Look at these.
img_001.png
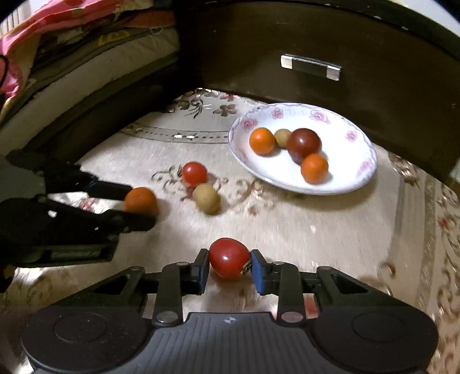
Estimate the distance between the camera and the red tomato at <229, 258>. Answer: 12.9 cm from the camera.
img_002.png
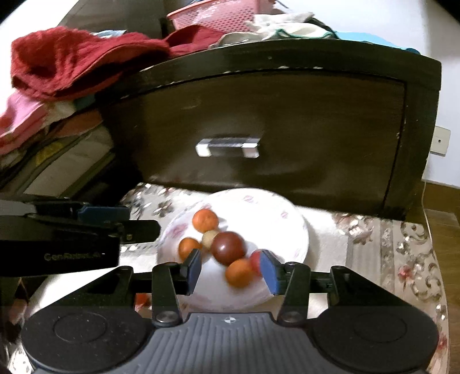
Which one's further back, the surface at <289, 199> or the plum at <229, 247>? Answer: The surface at <289, 199> is more distant.
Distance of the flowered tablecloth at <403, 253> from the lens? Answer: It's 19.7 cm away.
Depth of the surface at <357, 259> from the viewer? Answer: Maybe 21.5 cm.
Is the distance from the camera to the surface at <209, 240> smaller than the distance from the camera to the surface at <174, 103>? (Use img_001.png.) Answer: Yes.
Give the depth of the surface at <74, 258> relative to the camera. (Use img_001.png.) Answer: Roughly 10.0 cm.
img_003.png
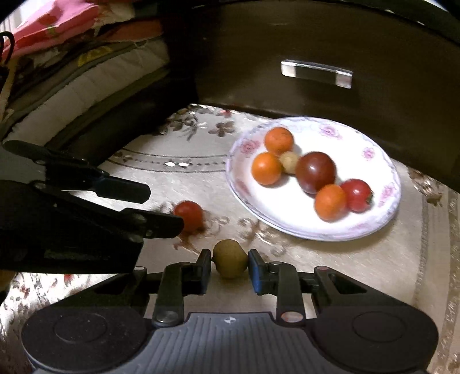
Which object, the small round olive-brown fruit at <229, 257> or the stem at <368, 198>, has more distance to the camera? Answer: Looks like the stem.
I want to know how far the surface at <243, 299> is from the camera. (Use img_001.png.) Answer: Looks like 15.7 cm.
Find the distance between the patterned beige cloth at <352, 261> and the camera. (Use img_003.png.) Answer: 15.5 cm from the camera.
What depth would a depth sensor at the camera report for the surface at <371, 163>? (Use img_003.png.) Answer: Estimated at 20.2 cm.
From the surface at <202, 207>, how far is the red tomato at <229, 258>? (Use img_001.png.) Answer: Close to 8.4 cm.
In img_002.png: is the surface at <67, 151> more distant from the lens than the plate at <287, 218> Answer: Yes.
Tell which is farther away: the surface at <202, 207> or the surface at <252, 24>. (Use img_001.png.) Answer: The farther one is the surface at <252, 24>.
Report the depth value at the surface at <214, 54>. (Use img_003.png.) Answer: 28.1 cm or so.
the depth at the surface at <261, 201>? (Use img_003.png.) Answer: The camera is 20.0 cm from the surface at <261, 201>.
